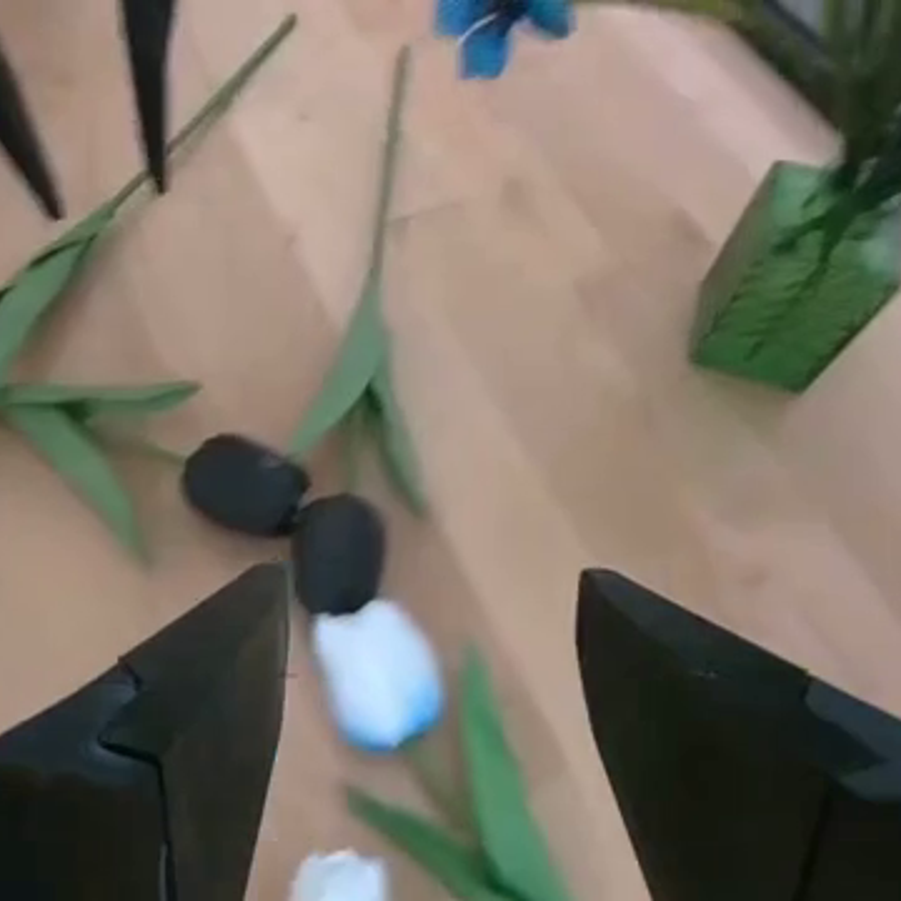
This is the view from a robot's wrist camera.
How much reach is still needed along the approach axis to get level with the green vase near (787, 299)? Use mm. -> 215
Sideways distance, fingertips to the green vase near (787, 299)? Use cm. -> 15.2 to the right
